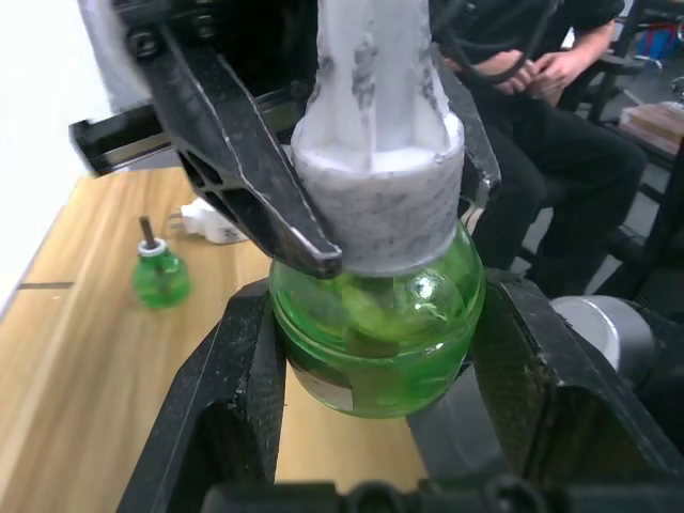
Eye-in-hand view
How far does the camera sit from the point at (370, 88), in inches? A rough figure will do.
2 in.
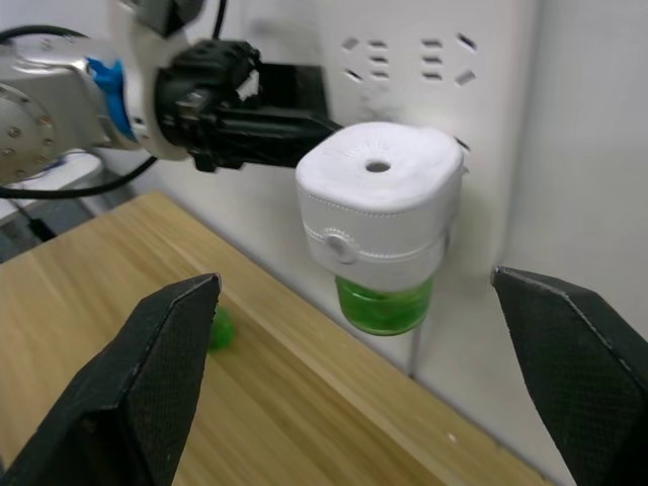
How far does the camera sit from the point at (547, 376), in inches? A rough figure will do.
3 in.
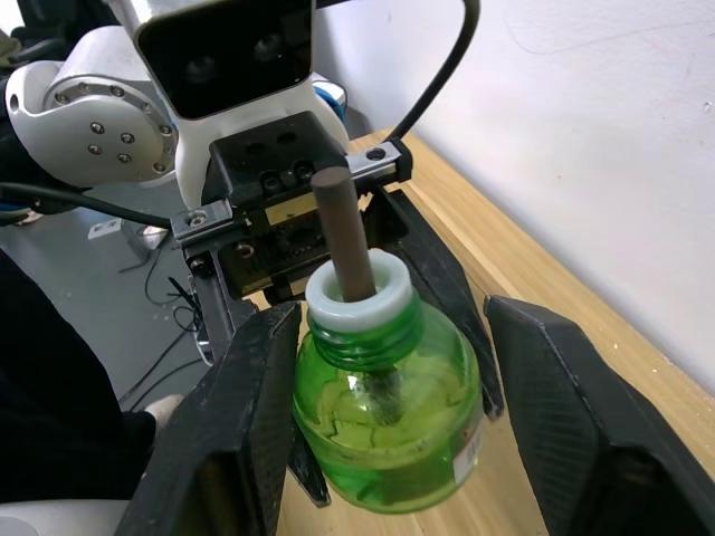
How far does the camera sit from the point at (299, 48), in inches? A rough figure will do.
5 in.
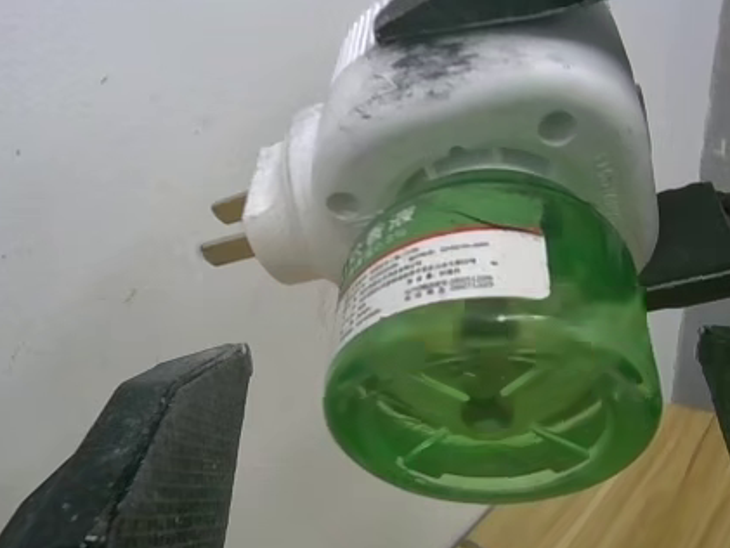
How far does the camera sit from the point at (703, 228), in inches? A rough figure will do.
5 in.
